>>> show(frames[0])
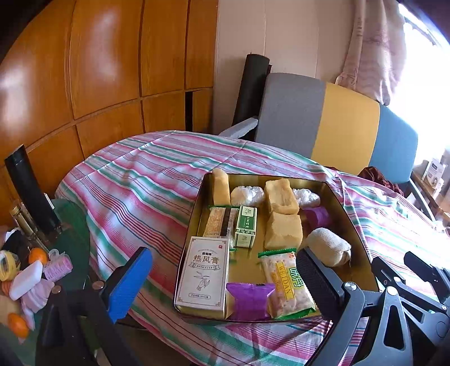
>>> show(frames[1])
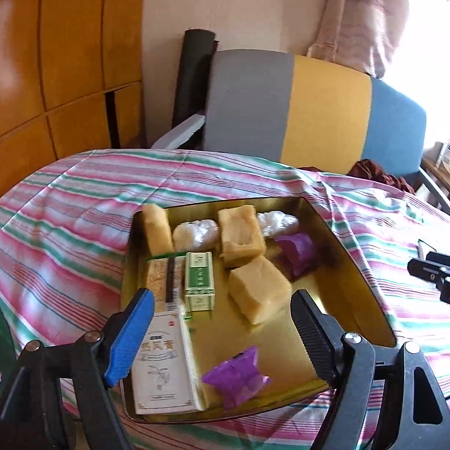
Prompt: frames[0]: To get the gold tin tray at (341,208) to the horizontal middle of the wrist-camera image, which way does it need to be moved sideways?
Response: left

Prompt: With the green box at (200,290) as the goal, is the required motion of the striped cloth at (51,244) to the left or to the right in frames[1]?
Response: right

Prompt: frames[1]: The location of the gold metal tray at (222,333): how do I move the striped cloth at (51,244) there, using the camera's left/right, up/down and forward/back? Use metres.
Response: right 0.297, down 0.092, back 0.072

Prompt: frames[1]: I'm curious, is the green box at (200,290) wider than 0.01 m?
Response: yes

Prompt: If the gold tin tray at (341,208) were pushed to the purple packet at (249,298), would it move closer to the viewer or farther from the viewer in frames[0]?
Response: closer

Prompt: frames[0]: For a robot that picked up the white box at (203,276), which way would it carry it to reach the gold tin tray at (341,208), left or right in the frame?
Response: right

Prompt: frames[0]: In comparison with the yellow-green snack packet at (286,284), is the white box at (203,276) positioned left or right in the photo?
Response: left

